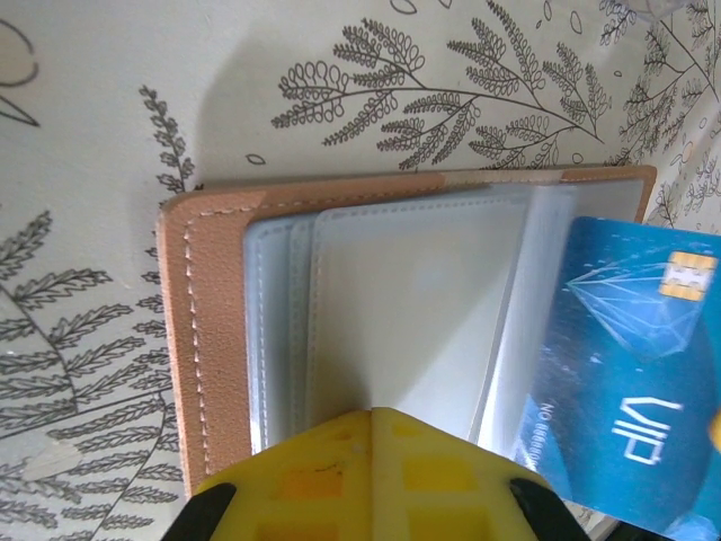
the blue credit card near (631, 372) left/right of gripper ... right
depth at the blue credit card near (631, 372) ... 4.5 in
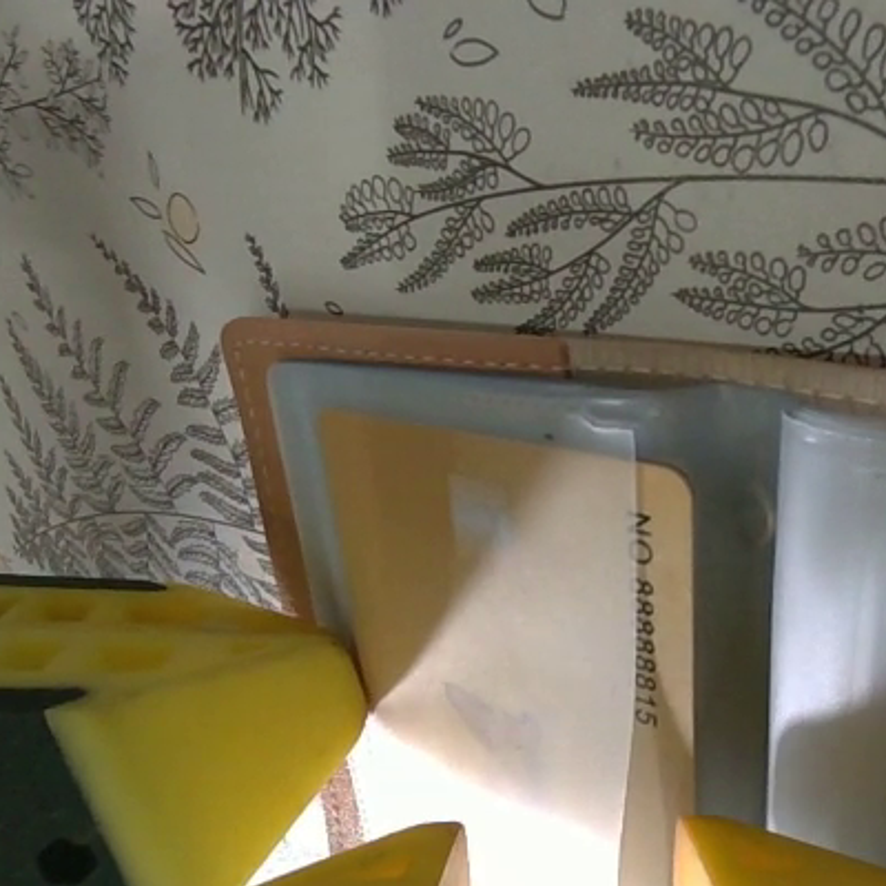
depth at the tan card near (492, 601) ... 4.1 in
